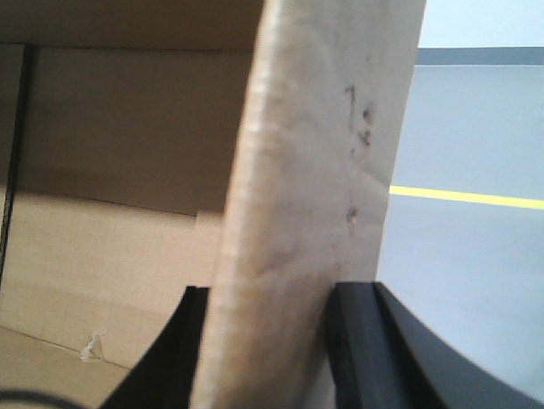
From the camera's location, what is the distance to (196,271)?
366mm

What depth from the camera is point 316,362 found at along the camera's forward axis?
0.355 feet

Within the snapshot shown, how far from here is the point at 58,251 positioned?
1.273 ft

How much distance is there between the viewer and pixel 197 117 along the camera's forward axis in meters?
0.356

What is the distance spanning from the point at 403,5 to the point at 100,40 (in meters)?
0.243

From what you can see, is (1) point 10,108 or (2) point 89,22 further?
(1) point 10,108

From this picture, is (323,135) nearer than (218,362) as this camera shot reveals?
No

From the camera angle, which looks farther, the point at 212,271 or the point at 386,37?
the point at 212,271

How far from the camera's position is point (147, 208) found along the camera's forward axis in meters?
0.355

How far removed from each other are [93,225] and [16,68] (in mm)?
177

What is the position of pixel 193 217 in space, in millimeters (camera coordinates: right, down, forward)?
(-62, 11, 353)

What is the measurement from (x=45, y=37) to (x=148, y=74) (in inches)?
3.14

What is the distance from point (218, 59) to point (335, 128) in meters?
0.243

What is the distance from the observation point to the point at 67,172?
390 millimetres

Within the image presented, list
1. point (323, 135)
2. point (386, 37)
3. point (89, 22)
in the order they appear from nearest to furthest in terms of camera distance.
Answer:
point (323, 135)
point (386, 37)
point (89, 22)

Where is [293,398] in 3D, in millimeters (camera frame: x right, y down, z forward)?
(5, 42, 99)

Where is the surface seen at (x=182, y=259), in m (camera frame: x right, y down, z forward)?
(-0.071, 0.044, 0.358)

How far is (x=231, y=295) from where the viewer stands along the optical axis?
7.4cm

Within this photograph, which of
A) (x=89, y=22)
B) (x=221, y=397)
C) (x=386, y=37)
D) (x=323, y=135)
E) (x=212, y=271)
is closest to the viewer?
(x=221, y=397)

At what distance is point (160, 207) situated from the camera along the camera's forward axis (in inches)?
13.96

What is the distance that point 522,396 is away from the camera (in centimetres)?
6.8

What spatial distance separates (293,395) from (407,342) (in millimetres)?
31
